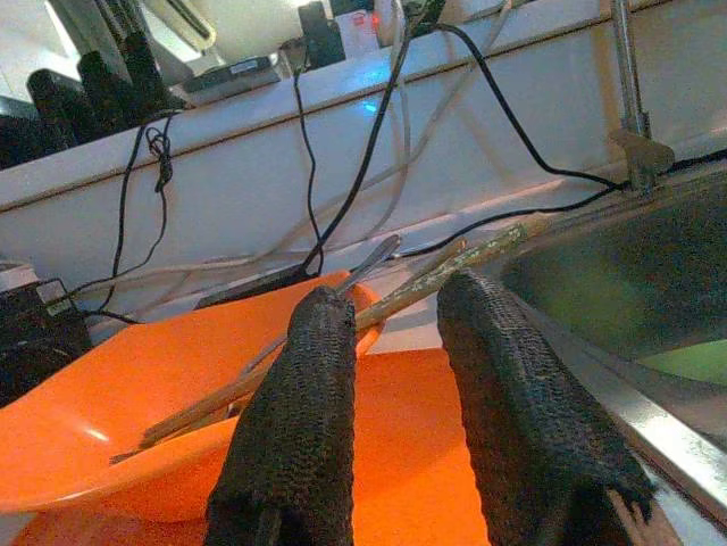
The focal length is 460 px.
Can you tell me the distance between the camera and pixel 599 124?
555 mm

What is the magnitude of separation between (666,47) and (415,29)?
30.0 centimetres

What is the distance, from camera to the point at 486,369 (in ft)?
0.239

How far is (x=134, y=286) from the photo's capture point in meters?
0.558

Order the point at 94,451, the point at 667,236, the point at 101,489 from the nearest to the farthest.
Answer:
1. the point at 101,489
2. the point at 94,451
3. the point at 667,236

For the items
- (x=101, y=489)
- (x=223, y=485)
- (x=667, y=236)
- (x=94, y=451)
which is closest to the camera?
(x=223, y=485)

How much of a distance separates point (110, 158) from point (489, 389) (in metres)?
0.566

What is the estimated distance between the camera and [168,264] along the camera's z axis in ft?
1.831

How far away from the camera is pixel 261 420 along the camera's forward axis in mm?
65

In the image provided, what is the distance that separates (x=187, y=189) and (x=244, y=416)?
0.519 m

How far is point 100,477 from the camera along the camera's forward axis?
138 mm

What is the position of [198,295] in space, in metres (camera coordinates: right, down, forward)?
(-0.204, 0.026, 0.554)

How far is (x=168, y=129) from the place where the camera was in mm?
513

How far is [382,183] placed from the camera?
1.798 feet

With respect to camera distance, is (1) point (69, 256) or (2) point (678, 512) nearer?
(2) point (678, 512)

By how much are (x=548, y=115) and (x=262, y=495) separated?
58.2 centimetres

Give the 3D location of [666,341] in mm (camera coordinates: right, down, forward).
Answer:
(327, 75, 504)

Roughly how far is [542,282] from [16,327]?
0.533 meters

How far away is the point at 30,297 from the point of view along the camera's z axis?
481 mm

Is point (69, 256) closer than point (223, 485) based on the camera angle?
No

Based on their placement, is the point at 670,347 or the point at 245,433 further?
the point at 670,347

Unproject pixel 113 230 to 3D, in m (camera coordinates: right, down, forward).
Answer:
(-0.303, -0.051, 0.545)

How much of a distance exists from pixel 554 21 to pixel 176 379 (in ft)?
1.731
